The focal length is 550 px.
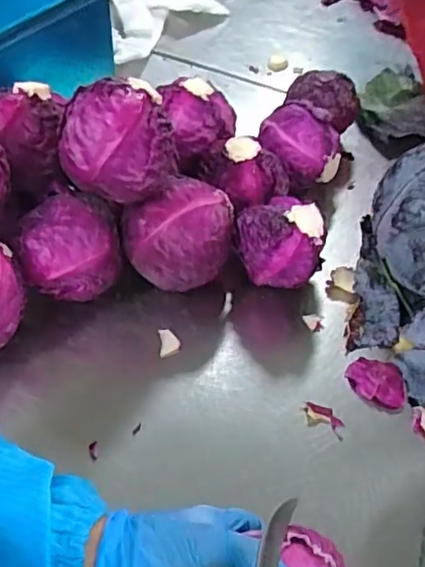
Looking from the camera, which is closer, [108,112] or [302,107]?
[108,112]

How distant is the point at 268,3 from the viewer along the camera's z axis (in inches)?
47.67

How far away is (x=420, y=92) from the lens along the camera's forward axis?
91.8 centimetres

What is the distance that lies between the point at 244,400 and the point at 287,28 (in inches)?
32.85

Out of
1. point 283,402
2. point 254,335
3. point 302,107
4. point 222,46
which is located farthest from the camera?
point 222,46

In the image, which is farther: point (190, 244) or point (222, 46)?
point (222, 46)

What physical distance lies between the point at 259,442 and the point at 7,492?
0.256m

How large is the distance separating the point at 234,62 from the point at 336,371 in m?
0.652

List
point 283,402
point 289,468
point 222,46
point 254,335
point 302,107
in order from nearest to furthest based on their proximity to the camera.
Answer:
1. point 289,468
2. point 283,402
3. point 254,335
4. point 302,107
5. point 222,46

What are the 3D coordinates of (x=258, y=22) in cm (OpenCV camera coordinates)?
(8.5, -48.7, 110.7)

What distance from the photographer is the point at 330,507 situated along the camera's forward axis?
455mm

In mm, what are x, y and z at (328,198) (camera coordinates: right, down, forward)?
(155, -112, 766)

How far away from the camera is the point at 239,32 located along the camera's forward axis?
1.078 m

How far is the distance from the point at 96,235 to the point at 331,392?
283 millimetres

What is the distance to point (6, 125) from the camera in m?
0.556

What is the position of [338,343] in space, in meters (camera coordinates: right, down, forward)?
(0.133, 0.065, 0.580)

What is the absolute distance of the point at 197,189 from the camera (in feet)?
1.905

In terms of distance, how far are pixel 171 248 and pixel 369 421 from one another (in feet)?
0.839

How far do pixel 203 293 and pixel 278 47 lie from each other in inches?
23.31

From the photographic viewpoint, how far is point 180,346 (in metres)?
0.577

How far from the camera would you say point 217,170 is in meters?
0.648

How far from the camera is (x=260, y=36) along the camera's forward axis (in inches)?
42.22
